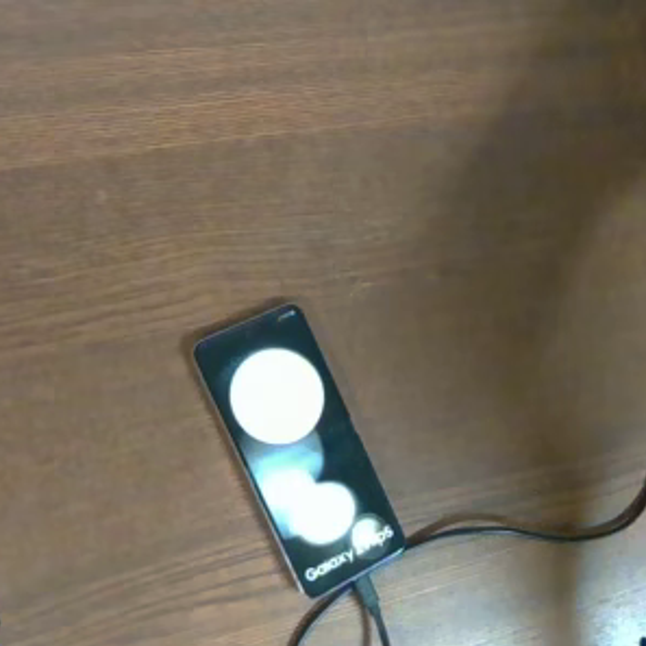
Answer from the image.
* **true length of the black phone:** 17 cm
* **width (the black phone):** 7 cm
